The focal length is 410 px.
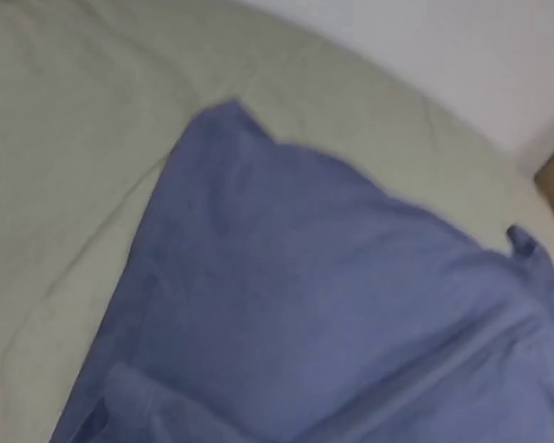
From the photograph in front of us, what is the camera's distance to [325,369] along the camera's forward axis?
0.727ft

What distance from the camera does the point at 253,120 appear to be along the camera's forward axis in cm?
39.5

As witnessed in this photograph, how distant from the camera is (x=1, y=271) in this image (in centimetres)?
16.7

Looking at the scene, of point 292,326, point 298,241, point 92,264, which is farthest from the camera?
point 298,241

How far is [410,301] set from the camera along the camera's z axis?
0.310 m

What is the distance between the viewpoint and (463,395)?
267 millimetres

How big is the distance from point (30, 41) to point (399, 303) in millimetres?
447

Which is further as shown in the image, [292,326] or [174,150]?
[174,150]

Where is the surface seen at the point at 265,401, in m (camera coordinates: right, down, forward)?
(-0.003, 0.088, 0.188)

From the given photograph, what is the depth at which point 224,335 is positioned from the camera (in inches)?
8.01

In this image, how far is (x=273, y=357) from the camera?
20.9 cm

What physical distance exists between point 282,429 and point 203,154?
211 mm

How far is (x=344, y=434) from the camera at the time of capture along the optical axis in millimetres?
196

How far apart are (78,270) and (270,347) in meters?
0.111

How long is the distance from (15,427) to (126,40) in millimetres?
462

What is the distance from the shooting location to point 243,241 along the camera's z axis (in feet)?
0.862

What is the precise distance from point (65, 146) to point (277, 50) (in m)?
0.492

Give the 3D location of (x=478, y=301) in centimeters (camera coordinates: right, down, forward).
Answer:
(20.0, 6.3, 36.9)

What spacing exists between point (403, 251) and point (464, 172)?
0.393 metres

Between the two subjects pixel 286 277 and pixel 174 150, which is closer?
pixel 286 277

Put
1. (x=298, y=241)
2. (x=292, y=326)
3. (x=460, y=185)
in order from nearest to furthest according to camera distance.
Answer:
(x=292, y=326) < (x=298, y=241) < (x=460, y=185)

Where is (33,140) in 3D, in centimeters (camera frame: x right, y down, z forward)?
(-16.5, -6.6, 24.9)

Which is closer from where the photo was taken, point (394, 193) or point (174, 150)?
point (174, 150)
